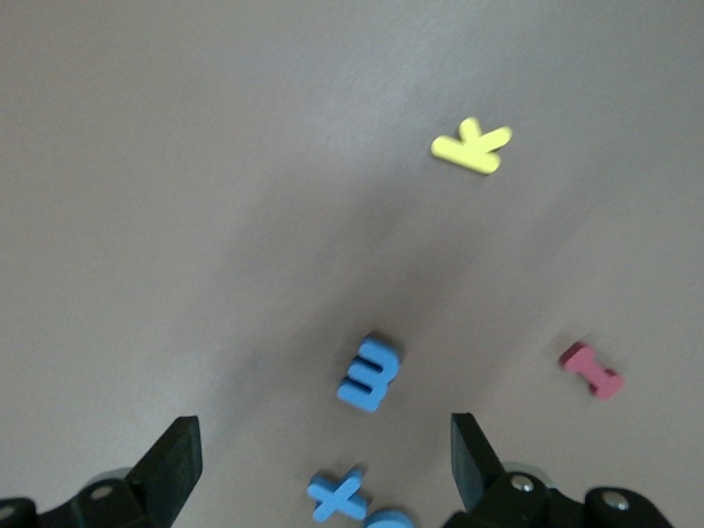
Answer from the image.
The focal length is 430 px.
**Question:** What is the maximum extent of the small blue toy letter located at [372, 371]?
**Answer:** 0.038 metres.

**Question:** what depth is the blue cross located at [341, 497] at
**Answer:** 0.245 metres.

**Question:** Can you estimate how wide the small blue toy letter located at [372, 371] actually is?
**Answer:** 0.022 metres.

